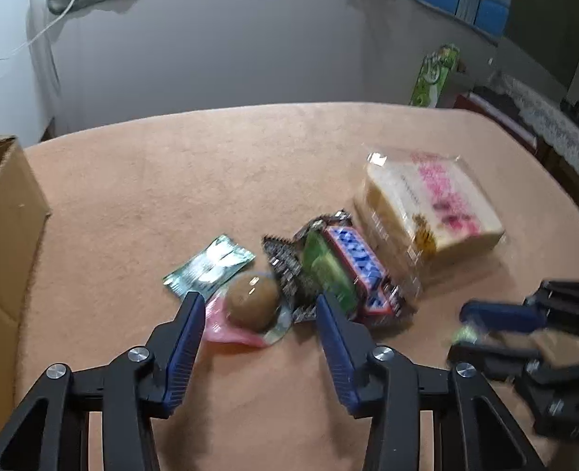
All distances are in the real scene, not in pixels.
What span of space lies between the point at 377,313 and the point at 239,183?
124mm

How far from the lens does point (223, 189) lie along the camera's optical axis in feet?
0.626

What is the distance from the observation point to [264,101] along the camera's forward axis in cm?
69.0

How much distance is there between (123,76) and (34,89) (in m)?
0.211

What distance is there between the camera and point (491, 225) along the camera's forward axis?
166mm

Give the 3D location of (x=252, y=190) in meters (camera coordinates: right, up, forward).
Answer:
(-0.025, 0.031, 0.194)

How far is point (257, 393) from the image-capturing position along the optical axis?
11.2 cm

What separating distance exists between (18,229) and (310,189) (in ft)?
0.635

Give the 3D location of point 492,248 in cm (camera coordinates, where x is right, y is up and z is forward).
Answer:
(15.4, -1.1, 17.8)

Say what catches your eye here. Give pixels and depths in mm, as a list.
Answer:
- sachet [210,267]: 146 mm
- egg [255,300]: 128 mm

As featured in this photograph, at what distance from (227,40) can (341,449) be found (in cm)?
70.6

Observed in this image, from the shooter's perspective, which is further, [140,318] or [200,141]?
[200,141]

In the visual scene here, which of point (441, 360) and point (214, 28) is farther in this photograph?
point (214, 28)

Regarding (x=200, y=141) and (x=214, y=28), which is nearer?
(x=200, y=141)

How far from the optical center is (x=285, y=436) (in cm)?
10.1

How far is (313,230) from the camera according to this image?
0.159 meters

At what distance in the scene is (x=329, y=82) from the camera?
2.353ft

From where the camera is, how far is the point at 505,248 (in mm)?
199
